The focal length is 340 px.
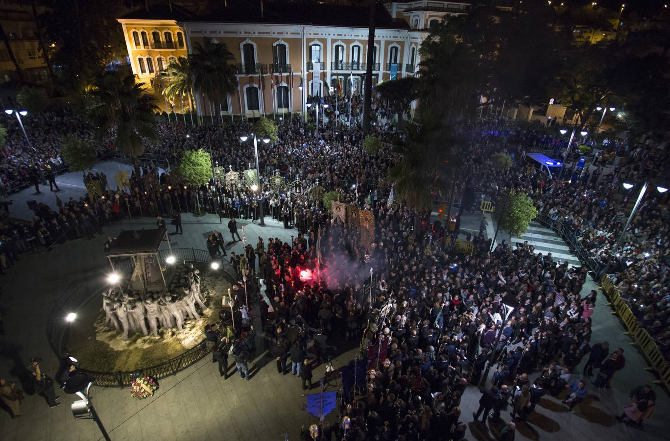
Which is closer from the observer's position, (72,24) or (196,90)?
(196,90)

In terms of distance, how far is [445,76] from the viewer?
1806cm

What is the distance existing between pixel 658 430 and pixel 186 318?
14.4 m

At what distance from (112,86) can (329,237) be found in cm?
1401

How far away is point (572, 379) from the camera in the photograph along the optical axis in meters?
10.6

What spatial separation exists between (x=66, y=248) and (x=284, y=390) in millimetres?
13746

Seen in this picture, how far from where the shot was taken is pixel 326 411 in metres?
9.14

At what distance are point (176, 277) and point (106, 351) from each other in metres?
3.02

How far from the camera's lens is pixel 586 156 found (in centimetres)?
3027

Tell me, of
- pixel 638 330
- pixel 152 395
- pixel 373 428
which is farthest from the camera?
pixel 638 330

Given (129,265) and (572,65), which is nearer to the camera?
(129,265)

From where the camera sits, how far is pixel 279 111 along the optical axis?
134 ft

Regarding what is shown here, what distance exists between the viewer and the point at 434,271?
12781 millimetres

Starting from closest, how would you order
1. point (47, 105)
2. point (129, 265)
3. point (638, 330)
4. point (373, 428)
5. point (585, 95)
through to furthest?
point (373, 428), point (638, 330), point (129, 265), point (585, 95), point (47, 105)

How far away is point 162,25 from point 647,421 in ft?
168

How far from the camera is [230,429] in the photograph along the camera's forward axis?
28.8 feet

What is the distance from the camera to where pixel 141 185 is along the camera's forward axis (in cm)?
2112

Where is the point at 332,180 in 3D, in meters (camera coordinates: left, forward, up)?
(0.14, 21.30, 2.47)

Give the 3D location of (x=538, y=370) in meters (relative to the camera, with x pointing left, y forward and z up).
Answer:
(-6.34, 10.73, -4.67)

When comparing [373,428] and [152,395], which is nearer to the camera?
[373,428]

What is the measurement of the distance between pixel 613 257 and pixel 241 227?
1766 cm

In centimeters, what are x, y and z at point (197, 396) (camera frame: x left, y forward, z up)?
(386, 966, -494)

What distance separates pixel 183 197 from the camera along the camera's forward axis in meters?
20.3
